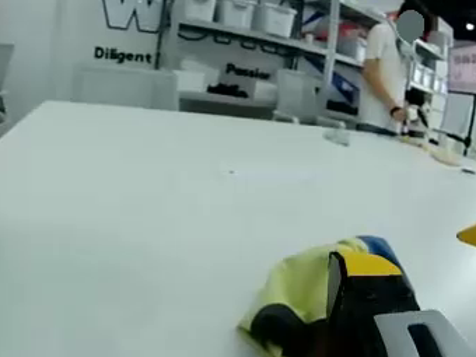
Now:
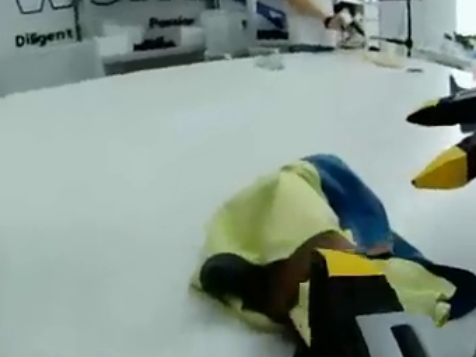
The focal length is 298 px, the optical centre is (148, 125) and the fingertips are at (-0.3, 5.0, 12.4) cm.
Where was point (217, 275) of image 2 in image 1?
[269, 323]
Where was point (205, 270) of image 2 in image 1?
[259, 316]
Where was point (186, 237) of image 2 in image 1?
[241, 284]
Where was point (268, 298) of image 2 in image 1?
[307, 352]
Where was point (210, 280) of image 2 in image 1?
[258, 326]
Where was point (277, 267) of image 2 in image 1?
[323, 325]
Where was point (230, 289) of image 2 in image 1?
[273, 337]
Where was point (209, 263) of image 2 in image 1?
[265, 311]
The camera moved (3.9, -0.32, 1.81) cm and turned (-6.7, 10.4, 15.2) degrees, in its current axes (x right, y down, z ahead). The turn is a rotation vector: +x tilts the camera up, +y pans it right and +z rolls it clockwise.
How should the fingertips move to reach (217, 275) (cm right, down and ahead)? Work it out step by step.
Match in image 1: (269, 323)
Lens distortion: too large to triangulate
Depth ~ 17.8 cm
Right of the camera ~ 4.6 cm
Down from the camera ~ 10.0 cm
From the fingertips = (right, down, depth) - fingertips = (4.6, 10.0, 17.8) - (-0.3, 5.0, 12.4) = (4.9, 5.0, 5.4) cm
Between the fingers? no
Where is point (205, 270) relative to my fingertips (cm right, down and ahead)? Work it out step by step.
Match in image 1: (259, 316)
Lens distortion: too large to triangulate
Depth ~ 18.3 cm
Right of the camera ~ 3.8 cm
Down from the camera ~ 9.9 cm
From the fingertips = (right, down, depth) - fingertips = (3.8, 9.9, 18.3) - (-0.3, 5.0, 12.4) = (4.1, 4.9, 5.9) cm
Between the fingers? no
